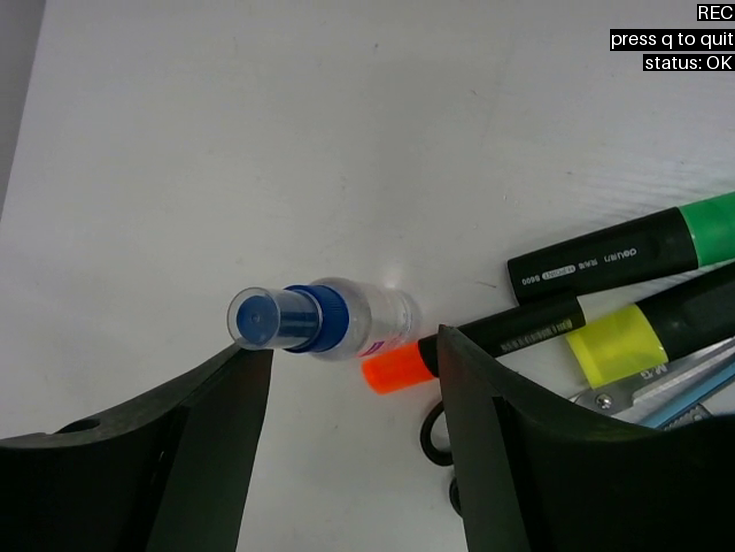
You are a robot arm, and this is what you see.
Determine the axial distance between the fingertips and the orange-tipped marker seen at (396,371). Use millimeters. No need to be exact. 28
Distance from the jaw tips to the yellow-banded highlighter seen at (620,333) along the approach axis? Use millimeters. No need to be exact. 24
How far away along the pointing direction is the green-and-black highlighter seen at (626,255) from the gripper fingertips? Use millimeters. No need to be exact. 49
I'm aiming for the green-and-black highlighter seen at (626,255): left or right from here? right
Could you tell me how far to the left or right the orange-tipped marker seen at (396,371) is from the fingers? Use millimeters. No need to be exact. right: 19
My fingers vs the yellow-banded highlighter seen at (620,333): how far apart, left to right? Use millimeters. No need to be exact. right: 112
